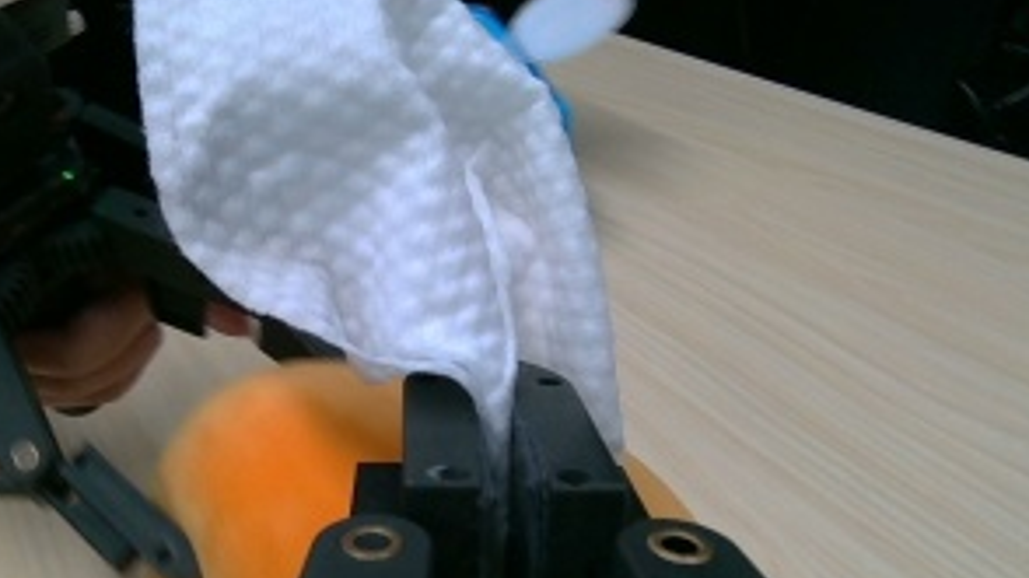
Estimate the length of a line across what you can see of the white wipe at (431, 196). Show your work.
Actual size: about 5.9 cm
Edges: (162, 196), (582, 196)
Size in the image = 582 - 162 = 420 px
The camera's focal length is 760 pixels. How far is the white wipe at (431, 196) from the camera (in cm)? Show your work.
Depth = focal length * actual size / size in the image = 760 * 5.9 / 420 = 10.7 cm
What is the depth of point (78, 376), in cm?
21.5
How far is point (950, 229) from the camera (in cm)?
38.1
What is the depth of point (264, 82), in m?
0.093
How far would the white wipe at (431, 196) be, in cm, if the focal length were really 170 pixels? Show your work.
Depth = focal length * actual size / size in the image = 170 * 5.9 / 420 = 2.4 cm
